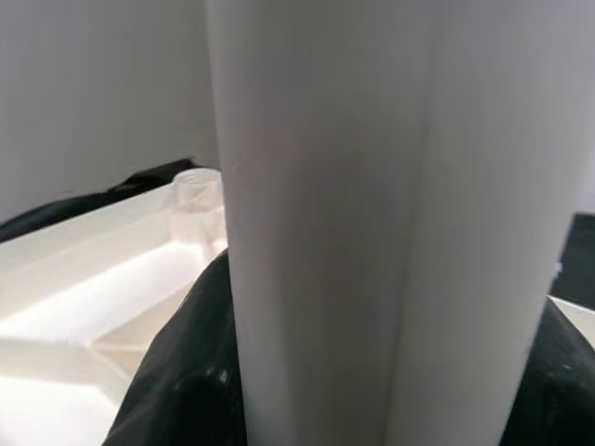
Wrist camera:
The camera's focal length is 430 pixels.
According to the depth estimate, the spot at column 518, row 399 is 0.061 meters from the camera.
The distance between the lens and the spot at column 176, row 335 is 0.064 meters.
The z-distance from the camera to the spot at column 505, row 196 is 0.053 meters.
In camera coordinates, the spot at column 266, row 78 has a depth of 0.052 meters.
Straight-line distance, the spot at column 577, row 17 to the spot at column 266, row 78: 0.036 meters.
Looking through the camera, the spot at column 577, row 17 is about 0.046 meters away.
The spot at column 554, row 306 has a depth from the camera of 0.070 meters.
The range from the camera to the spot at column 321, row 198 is 0.054 meters.
